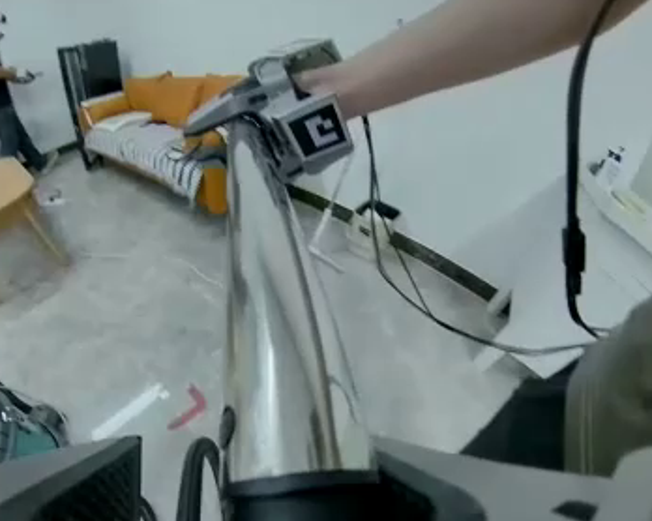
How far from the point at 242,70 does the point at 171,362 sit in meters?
1.751

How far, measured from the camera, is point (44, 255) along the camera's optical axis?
1044 mm

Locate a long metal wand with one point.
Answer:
[274, 302]

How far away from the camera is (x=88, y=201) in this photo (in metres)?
1.500

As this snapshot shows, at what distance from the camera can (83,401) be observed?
2.044 feet

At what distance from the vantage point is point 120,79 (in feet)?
6.404

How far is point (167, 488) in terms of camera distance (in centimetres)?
54.1

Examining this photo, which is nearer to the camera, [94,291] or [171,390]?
[171,390]

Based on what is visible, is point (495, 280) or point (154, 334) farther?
point (495, 280)

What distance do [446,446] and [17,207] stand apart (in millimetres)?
1938

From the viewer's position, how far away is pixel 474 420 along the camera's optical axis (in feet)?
3.192

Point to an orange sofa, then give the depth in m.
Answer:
(160, 124), 1.690 m

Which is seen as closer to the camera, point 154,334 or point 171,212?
point 154,334

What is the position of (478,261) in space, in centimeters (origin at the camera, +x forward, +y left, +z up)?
(151.8, -80.6, 1.0)

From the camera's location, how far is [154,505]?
492mm

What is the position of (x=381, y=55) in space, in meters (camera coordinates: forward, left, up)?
(0.245, -0.060, 0.185)

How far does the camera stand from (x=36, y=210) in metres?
0.865

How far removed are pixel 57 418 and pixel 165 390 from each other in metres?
0.376

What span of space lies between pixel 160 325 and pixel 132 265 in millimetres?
431
